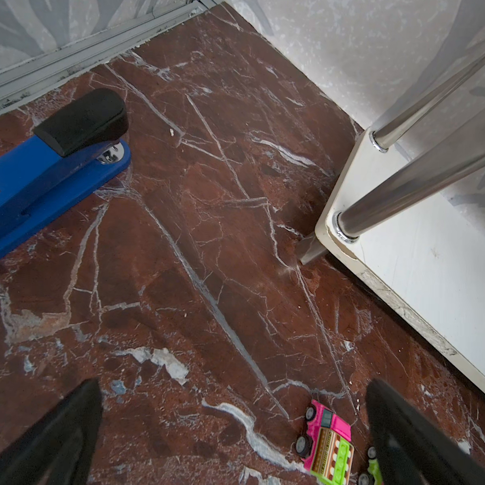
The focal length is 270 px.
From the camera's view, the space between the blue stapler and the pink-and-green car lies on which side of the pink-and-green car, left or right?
left
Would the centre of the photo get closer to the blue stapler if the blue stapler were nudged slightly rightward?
yes
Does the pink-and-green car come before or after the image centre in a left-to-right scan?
after
